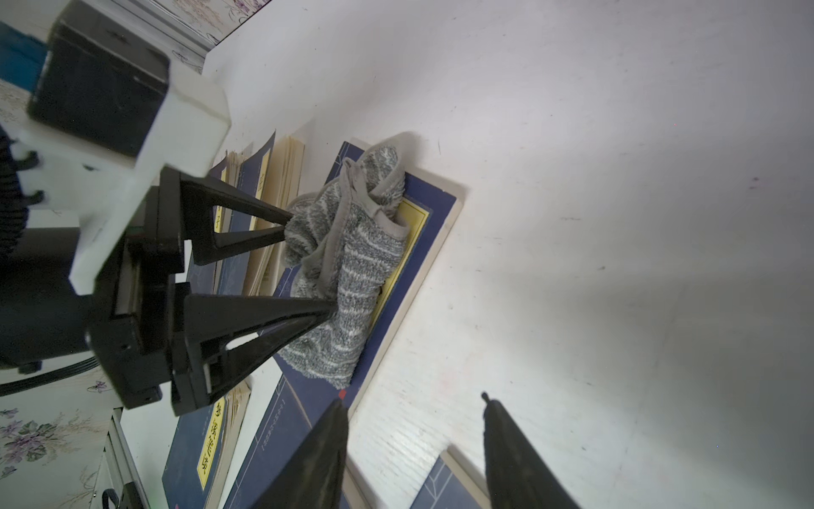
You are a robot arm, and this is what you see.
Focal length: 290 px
Q1. Looking through the wrist camera, do I go up or down to face the yellow title label at 213,432 head-on?
A1. From the wrist cam's viewpoint, getting the tool on the yellow title label at 213,432 means going down.

Q2. Relative to my gripper, is the yellow title label at 213,432 on the left or the right?
A2. The yellow title label at 213,432 is positioned to the gripper's left.

Q3. How far does the hand have to reach forward to get level with the grey fluffy cloth at 346,239 in m?
A3. In the pointing direction, the distance still to close between the jaws and the grey fluffy cloth at 346,239 is 0.114 m.

